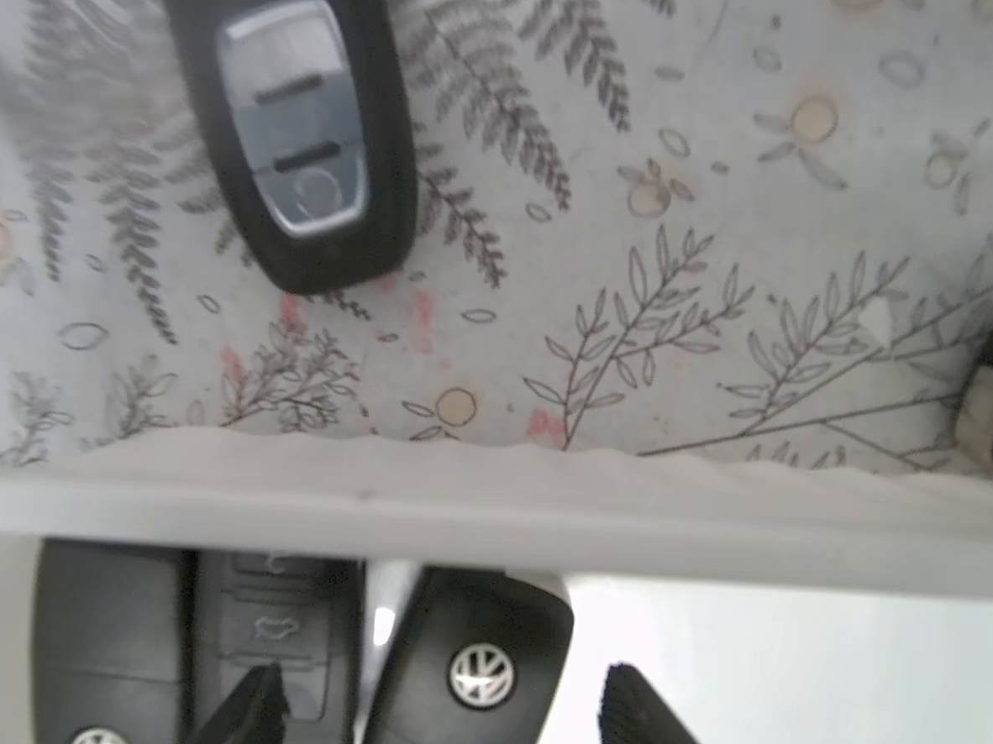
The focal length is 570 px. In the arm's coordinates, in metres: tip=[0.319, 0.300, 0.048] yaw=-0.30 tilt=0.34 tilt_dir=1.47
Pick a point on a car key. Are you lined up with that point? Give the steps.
Car key: at (464, 709)
Spot straight below the gripper: (449, 646)
Error right in the picture: about 0.003 m
Error up in the picture: about -0.013 m
Picture right, in the arm's axes = (cos(yaw), sin(yaw)) = (cos(-0.30), sin(-0.30)) = (0.955, -0.296)
Picture up, in the arm's axes = (-sin(yaw), cos(yaw)) = (0.296, 0.955)
Move = error right * picture right + error up * picture up = 0.003 * (0.955, -0.296) + (-0.013) * (0.296, 0.955) = (-0.001, -0.013) m
Target = tip + move = (0.319, 0.300) + (-0.001, -0.013) = (0.318, 0.287) m
Length of the move = sqrt((-0.001)^2 + (-0.013)^2) = 0.013 m
Lined up (within 0.02 m)? 0.013 < 0.02, so yes
